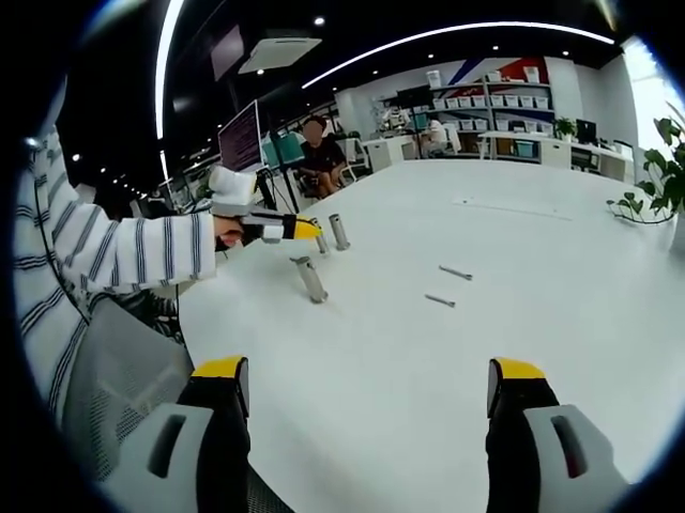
- the point at x=475, y=107 range from camera: 3.6m
- the point at x=258, y=269 camera depth: 0.4m
- the point at x=476, y=83 to the point at x=258, y=269 straight line: 5.6m
- the point at x=476, y=83 range from camera: 3.3m
- the point at x=447, y=430 to the point at x=393, y=86 dist: 6.4m
- the point at x=406, y=294 range from camera: 0.3m
- depth to the point at x=393, y=86: 4.5m
- Distance (the point at x=475, y=107, the point at x=426, y=130): 1.7m
